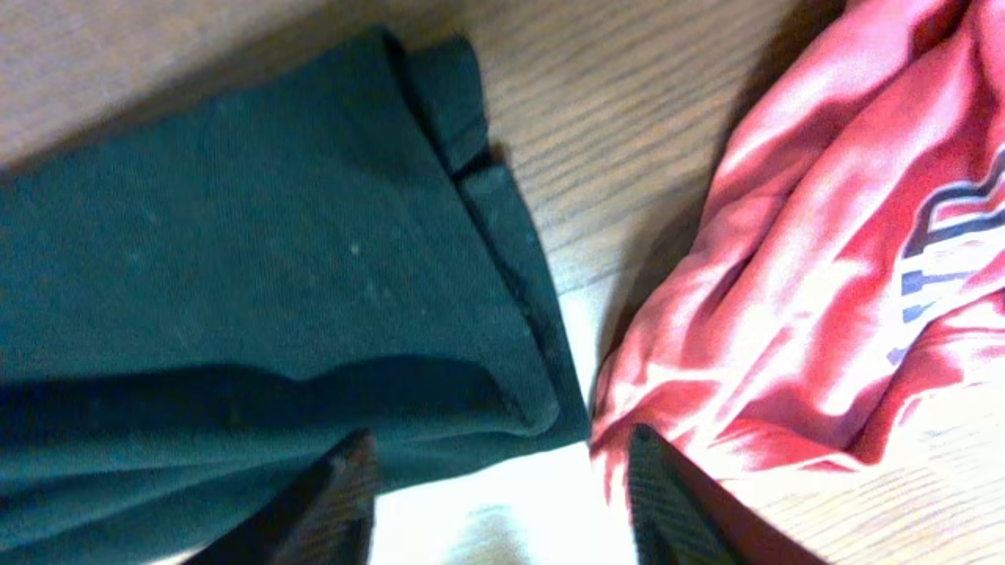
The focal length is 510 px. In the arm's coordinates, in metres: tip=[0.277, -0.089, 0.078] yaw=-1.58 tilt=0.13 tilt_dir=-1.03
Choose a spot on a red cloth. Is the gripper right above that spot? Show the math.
Red cloth: pixel (825, 313)
Spot straight below the gripper: (471, 292)
Offset right in the picture ≈ 0.126 m
Offset up in the picture ≈ -0.008 m
Picture right, in the arm's axes = (cos(yaw), sin(yaw)) = (cos(-1.58), sin(-1.58)) = (-0.009, -1.000)
Picture up, in the arm's axes = (-sin(yaw), cos(yaw)) = (1.000, -0.009)
Move = offset right * picture right + offset up * picture up = 0.126 * (-0.009, -1.000) + (-0.008) * (1.000, -0.009) = (-0.009, -0.126) m
Target = tip + move = (0.277, -0.089) + (-0.009, -0.126) = (0.268, -0.215) m
Length of the move = sqrt((-0.009)^2 + (-0.126)^2) = 0.126 m
Lined up (within 0.02 m)? 0.126 >= 0.02, so no
